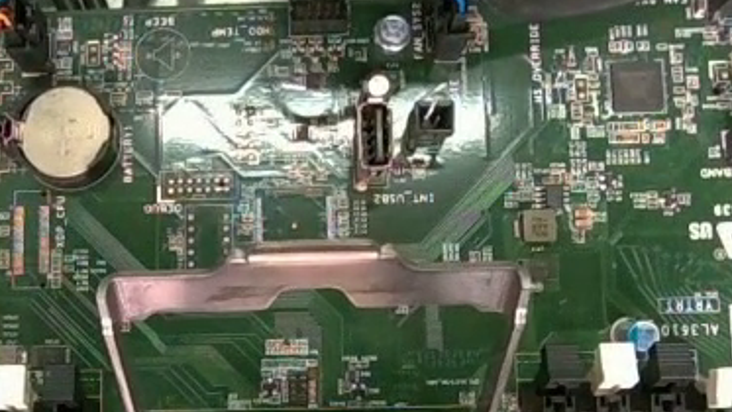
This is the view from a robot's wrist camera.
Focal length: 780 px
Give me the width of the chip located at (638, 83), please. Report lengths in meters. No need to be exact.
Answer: The chip located at (638, 83): about 0.01 meters.
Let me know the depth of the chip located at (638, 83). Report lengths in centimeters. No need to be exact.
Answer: 17 centimeters from the camera.
